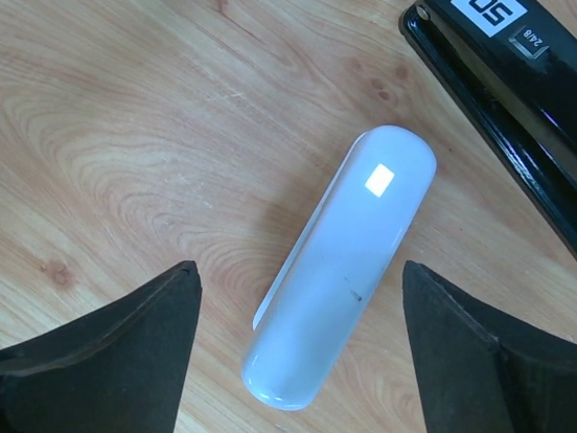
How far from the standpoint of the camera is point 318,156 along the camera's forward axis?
0.19m

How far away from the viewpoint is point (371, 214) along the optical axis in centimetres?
14.8

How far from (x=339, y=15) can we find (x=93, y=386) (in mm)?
159

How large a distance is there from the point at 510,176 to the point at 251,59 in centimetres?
11.8

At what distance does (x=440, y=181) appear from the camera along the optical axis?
0.19m

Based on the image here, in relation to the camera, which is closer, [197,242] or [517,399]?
[517,399]

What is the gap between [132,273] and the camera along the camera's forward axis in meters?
0.21

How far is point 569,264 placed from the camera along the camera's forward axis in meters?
0.19

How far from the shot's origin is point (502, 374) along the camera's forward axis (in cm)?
7.1

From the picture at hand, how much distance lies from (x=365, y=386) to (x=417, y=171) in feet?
0.37

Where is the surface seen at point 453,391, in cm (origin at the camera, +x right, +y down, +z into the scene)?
(3.6, 3.8, 9.6)

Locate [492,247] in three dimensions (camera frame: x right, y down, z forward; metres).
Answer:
(0.089, 0.013, 0.191)

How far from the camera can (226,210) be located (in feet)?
0.65

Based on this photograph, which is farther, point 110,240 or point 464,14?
point 110,240

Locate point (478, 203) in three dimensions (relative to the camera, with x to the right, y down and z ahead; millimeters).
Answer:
(81, -6, 188)

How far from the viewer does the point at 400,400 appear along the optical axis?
0.21 metres

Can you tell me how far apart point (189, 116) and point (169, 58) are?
0.98 inches

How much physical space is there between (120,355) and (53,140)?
146 mm

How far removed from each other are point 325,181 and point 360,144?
0.126ft

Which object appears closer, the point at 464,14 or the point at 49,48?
the point at 464,14

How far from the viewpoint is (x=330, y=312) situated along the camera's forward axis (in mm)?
147

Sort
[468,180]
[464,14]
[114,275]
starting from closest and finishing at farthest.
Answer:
[464,14], [468,180], [114,275]

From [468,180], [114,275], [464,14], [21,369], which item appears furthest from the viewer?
[114,275]
